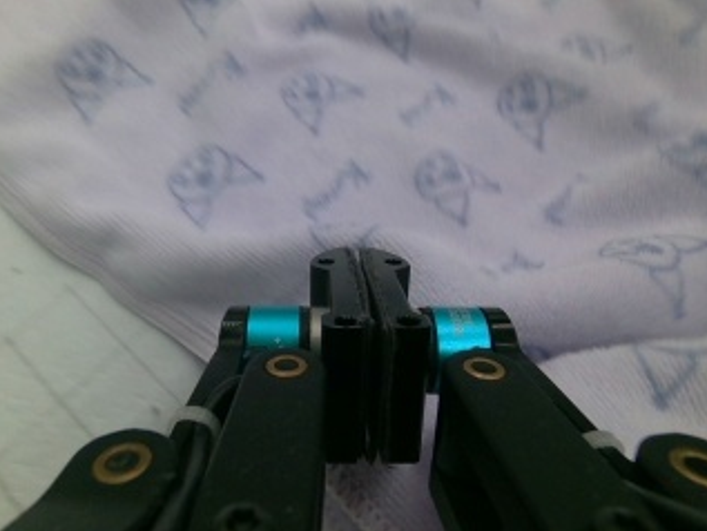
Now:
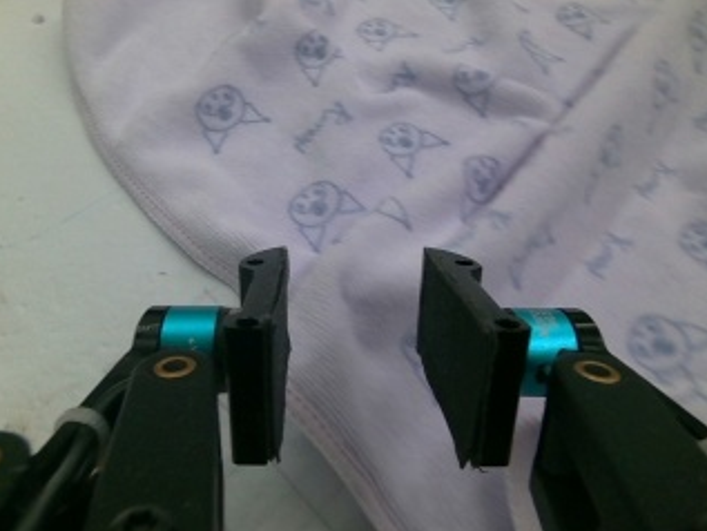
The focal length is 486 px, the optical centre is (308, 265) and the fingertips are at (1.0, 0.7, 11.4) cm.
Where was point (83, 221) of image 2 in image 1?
out of view
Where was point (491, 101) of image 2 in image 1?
[413, 43]
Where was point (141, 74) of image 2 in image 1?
out of view
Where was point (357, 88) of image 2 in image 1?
[255, 35]
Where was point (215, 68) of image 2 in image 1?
[83, 21]
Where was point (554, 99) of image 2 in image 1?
[487, 34]
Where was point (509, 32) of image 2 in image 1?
out of view
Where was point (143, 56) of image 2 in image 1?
out of view
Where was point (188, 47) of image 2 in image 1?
[57, 3]
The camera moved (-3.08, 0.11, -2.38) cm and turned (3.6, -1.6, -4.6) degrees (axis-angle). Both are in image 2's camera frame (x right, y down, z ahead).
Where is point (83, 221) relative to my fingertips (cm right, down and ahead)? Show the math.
Match in image 1: out of view, so can't triangulate
Depth by eye ~ 17.1 cm
Right of the camera = (x - centre x) * depth / focal length = (83 - 308) * 17.1 / 486 = -7.9 cm
Down from the camera = (y - centre y) * depth / focal length = (221 - 265) * 17.1 / 486 = -1.5 cm
Offset = (right, down, depth) - fingertips = (-7.9, -1.5, 17.1) - (1.0, 0.7, 11.4) = (-8.9, -2.2, 5.7) cm
Between the fingers? no
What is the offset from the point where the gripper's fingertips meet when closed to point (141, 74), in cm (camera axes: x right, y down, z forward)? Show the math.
Match in image 1: out of view, so can't triangulate
Depth by eye ~ 21.4 cm
Right of the camera = (x - centre x) * depth / focal length = (141 - 308) * 21.4 / 486 = -7.4 cm
Down from the camera = (y - centre y) * depth / focal length = (74 - 265) * 21.4 / 486 = -8.4 cm
Offset = (right, down, depth) - fingertips = (-7.4, -8.4, 21.4) - (1.0, 0.7, 11.4) = (-8.4, -9.1, 10.0) cm
Between the fingers? no
